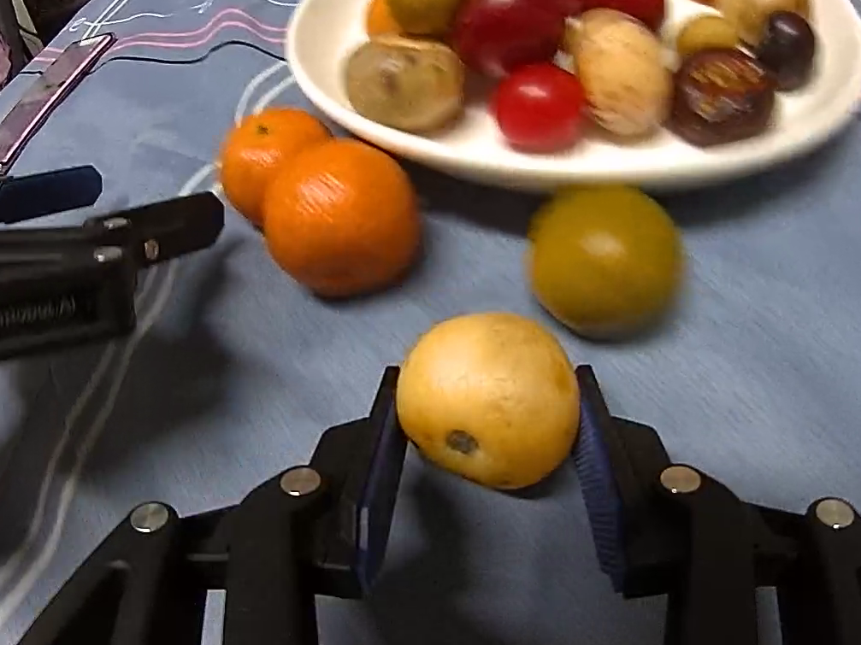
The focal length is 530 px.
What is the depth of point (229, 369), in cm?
14.5
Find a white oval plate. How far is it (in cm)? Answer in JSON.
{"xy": [329, 33], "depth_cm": 21.6}
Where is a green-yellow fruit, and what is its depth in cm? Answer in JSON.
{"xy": [604, 260], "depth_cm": 12.0}
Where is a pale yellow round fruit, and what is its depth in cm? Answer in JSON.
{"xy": [489, 401], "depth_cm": 9.6}
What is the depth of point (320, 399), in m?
0.136
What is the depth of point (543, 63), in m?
0.166
